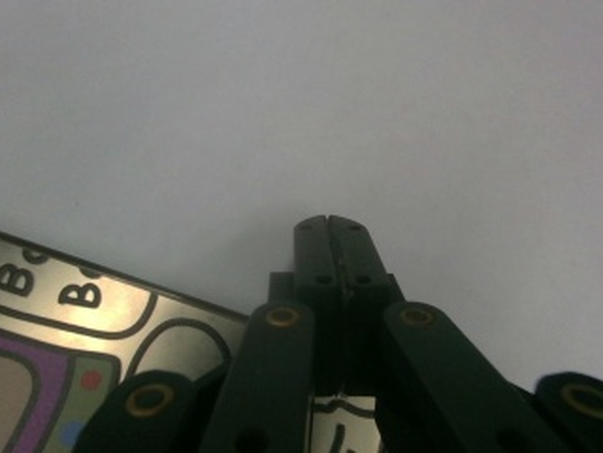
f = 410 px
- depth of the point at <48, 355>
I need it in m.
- 0.076 m.
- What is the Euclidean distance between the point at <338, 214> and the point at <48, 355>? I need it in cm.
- 7.8 cm.
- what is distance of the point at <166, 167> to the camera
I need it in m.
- 0.109 m.
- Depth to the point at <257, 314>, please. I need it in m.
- 0.071 m.
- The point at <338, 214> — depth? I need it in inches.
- 4.6 in.
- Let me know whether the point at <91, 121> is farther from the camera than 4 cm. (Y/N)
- Y.
